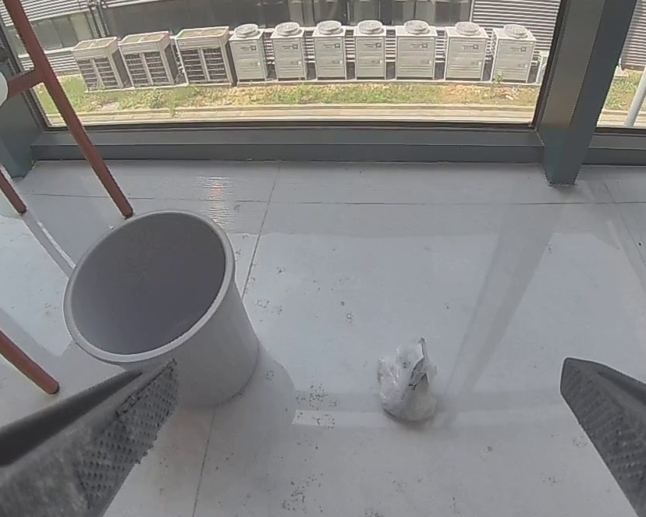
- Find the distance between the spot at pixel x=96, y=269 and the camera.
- 56.2 centimetres.
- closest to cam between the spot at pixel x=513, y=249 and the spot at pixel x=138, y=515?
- The spot at pixel x=138, y=515.
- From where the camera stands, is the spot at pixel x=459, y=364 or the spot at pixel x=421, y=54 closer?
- The spot at pixel x=459, y=364.
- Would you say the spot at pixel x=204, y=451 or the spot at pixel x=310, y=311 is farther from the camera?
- The spot at pixel x=310, y=311.
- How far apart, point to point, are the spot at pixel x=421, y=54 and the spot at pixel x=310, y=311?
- 58.8 centimetres.
